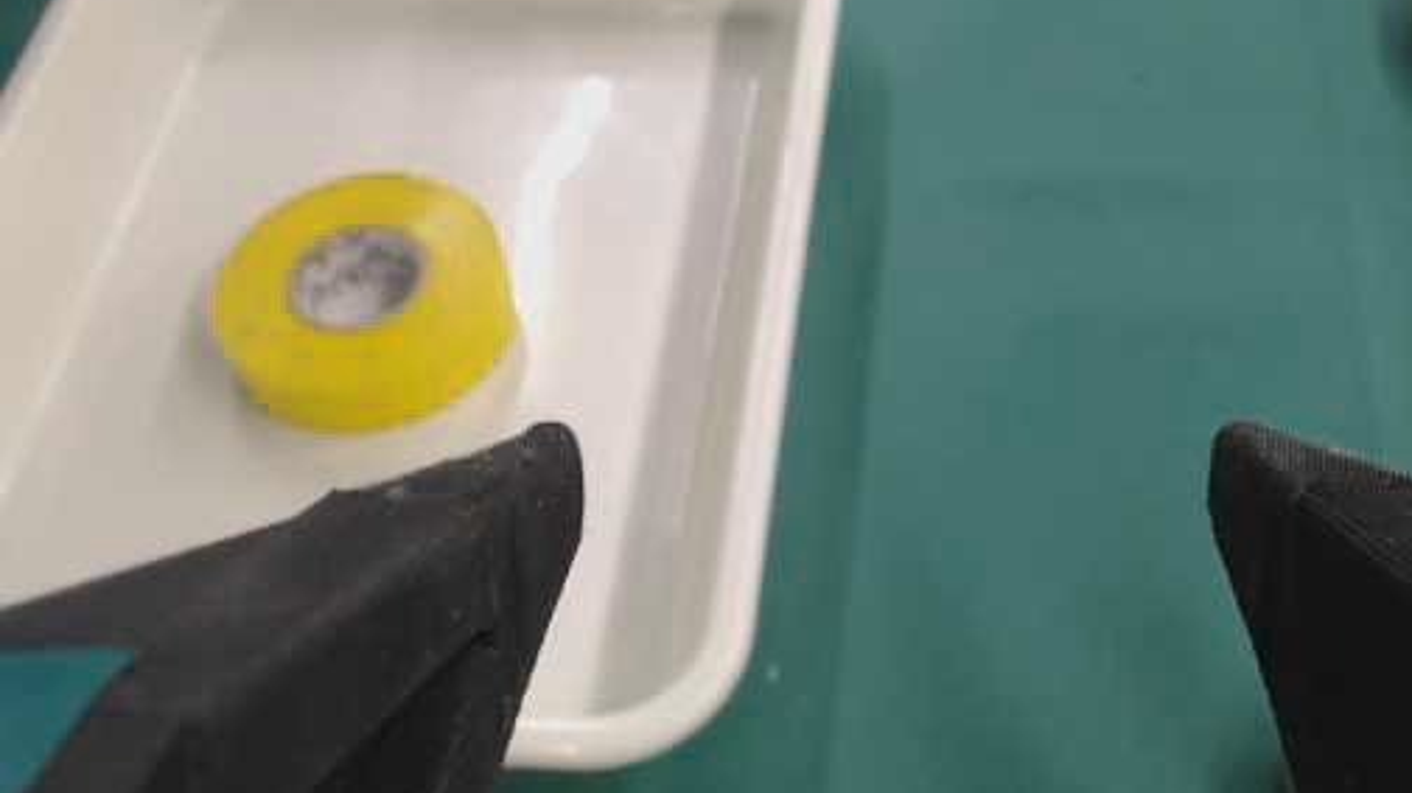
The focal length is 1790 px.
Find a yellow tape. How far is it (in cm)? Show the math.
Location: (365, 306)
Edge pixels: (237, 368), (495, 239)
Size in pixels = √((495 - 237)² + (368 - 239)²) = 288 px
Actual size ≈ 7.4 cm
Distance from the camera = focal length · actual size / size in pixels = 1790 · 7.4 / 288 = 46.0 cm
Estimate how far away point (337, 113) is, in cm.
54.1
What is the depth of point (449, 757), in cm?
13.5
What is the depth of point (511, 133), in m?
0.533
